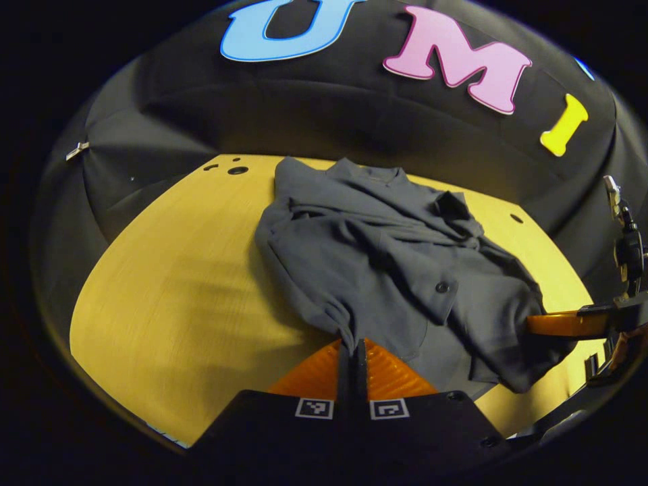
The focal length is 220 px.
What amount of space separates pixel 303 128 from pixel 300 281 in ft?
1.523

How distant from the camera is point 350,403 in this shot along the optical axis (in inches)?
2.56

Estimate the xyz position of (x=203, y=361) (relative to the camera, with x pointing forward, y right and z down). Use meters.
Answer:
(0.154, -0.121, 0.125)

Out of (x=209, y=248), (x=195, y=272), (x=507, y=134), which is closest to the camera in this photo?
(x=195, y=272)

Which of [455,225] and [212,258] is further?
[455,225]

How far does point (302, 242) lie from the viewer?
10.33 inches

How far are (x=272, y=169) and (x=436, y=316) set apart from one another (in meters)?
0.495

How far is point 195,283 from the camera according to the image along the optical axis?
0.228 metres

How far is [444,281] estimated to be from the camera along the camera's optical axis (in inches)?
8.38

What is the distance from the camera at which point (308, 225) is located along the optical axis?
27.9 cm

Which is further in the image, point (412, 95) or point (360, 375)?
point (412, 95)

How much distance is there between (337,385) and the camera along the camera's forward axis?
0.262 ft

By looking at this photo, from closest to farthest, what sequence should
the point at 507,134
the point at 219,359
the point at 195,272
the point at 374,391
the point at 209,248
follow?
the point at 374,391 → the point at 219,359 → the point at 195,272 → the point at 209,248 → the point at 507,134

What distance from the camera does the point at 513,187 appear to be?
1.627 feet

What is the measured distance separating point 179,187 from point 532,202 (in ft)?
3.705

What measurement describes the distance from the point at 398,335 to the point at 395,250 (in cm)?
10.6

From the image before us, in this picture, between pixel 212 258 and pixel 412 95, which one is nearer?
pixel 212 258

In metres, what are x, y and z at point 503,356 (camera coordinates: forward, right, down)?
(0.142, 0.191, 0.144)

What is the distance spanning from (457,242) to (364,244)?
0.174 meters

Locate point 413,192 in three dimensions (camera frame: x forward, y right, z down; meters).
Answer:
(0.449, 0.200, -0.134)

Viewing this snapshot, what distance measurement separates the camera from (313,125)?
0.473m

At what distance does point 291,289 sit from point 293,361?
0.078 meters

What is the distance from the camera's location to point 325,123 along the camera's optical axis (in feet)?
1.520
